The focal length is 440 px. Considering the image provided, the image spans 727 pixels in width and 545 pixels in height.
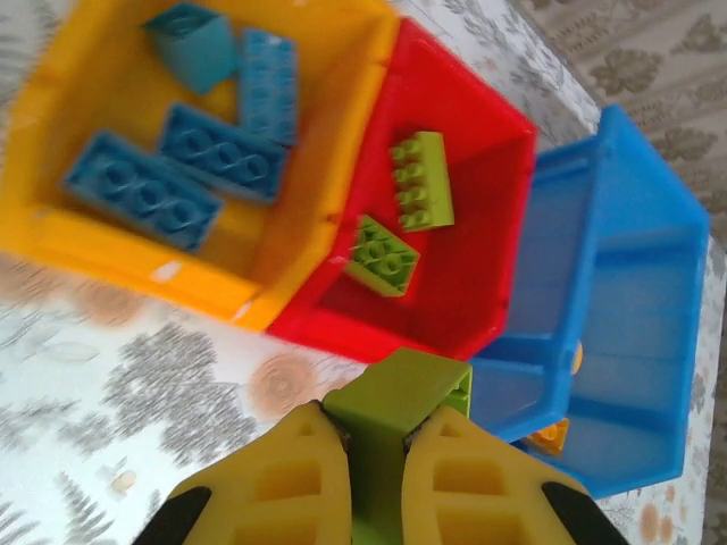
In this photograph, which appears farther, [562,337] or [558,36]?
[558,36]

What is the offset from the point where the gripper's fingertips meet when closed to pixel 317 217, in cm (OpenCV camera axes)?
(-2.4, -5.9, 10.6)

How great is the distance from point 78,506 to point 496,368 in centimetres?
22.5

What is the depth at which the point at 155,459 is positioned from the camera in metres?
0.224

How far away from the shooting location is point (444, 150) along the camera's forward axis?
1.061ft

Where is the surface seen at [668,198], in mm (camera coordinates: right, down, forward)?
(228, -57, 331)

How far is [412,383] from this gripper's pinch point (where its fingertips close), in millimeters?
14

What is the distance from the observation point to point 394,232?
31.2cm

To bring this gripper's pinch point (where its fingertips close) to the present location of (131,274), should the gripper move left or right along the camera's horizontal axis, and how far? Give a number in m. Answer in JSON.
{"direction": "left", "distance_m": 0.106}

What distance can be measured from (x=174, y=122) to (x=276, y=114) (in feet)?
0.184

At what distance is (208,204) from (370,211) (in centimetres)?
11.5

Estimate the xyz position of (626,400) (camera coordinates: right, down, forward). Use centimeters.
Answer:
(19.6, 9.6, 33.2)

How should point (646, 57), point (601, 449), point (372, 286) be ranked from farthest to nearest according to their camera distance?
point (646, 57)
point (601, 449)
point (372, 286)

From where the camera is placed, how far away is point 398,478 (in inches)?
2.98

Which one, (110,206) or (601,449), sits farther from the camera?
(601,449)

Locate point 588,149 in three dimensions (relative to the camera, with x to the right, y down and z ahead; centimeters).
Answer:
(14.1, -7.9, 28.0)

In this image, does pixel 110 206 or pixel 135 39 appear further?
pixel 135 39

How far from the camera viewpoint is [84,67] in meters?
0.159

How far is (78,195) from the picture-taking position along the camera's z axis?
19.3 centimetres

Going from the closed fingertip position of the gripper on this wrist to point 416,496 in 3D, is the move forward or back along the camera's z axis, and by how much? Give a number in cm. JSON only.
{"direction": "back", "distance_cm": 3.4}

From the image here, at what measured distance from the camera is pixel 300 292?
212 mm

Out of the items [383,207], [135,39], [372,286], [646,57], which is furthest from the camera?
[646,57]

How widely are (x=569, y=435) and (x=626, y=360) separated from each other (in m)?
0.075

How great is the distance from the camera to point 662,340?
331 mm

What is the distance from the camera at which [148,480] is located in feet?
0.727

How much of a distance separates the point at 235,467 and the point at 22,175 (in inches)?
5.83

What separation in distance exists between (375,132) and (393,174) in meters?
0.099
